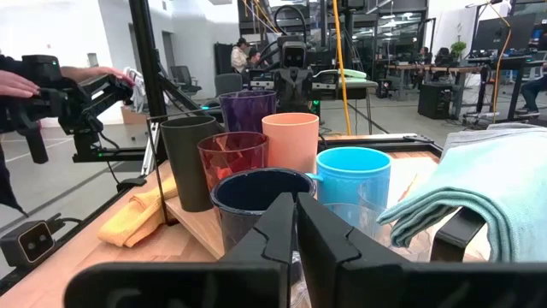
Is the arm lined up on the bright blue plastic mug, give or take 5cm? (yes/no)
no
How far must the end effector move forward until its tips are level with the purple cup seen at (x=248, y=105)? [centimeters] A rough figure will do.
31cm
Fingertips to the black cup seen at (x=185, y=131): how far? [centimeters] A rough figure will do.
30cm
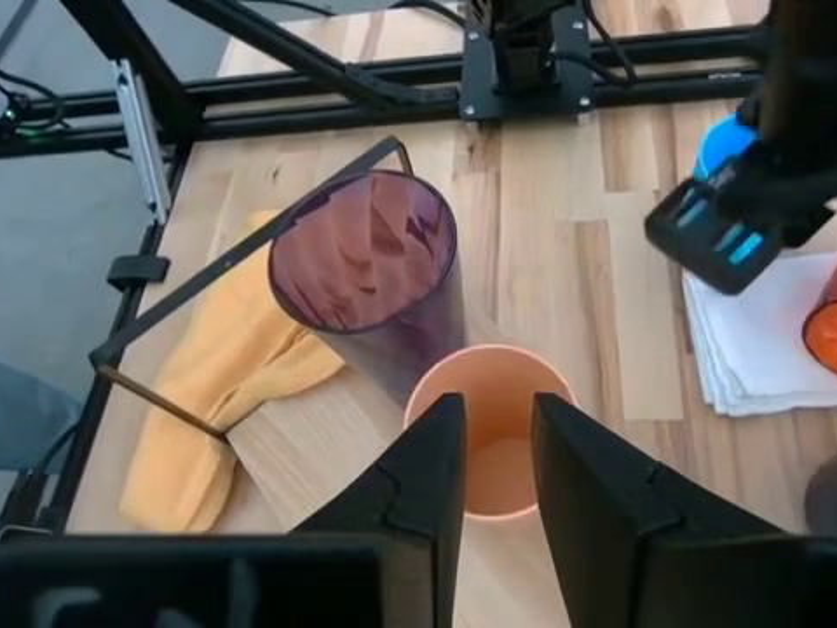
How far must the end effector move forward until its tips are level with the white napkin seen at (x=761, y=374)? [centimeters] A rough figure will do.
26cm
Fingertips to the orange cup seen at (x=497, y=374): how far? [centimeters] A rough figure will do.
17cm
